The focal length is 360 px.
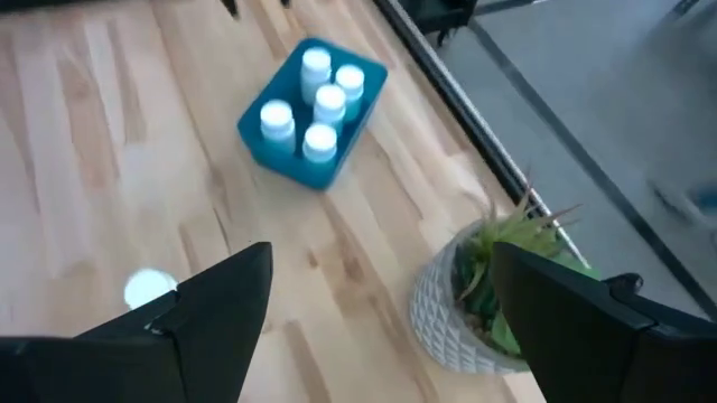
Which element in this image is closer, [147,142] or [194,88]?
[147,142]

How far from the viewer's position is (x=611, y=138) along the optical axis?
5.777 ft

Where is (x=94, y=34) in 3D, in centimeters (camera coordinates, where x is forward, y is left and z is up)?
(53.0, 38.5, 24.3)

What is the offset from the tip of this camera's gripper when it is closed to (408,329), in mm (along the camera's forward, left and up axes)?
(292, -47, -126)

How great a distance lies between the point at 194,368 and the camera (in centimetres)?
6.3

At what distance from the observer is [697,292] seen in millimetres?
1443

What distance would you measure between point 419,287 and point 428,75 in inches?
13.91

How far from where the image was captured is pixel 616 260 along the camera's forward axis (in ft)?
4.803

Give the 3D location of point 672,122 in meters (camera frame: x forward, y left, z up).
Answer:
(1.863, -1.638, 0.396)

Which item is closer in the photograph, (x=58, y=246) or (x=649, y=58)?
(x=58, y=246)

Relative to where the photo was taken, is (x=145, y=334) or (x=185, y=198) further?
(x=185, y=198)

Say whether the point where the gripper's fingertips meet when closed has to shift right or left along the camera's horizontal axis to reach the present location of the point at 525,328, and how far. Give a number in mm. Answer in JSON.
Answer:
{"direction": "right", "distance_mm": 32}

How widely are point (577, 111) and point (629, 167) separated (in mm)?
358

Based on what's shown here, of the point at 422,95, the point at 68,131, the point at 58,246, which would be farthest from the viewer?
the point at 422,95

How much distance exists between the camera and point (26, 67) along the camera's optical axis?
48.9 centimetres

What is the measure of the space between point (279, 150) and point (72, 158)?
0.263 m

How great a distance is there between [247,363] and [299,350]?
0.316 meters

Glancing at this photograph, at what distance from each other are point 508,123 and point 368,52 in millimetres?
1323

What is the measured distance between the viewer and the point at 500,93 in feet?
5.862

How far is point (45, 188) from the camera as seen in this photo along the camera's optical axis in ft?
1.374

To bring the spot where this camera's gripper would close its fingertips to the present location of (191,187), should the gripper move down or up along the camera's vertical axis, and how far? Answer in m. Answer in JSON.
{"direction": "up", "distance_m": 0.033}

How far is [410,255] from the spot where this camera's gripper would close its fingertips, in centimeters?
33.9

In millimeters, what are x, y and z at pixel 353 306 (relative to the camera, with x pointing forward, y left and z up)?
(405, 3, -119)

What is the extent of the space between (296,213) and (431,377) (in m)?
0.239

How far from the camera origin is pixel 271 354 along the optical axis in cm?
37.3

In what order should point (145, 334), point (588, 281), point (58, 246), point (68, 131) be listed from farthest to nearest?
1. point (68, 131)
2. point (58, 246)
3. point (588, 281)
4. point (145, 334)

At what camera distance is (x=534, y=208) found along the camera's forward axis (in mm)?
477
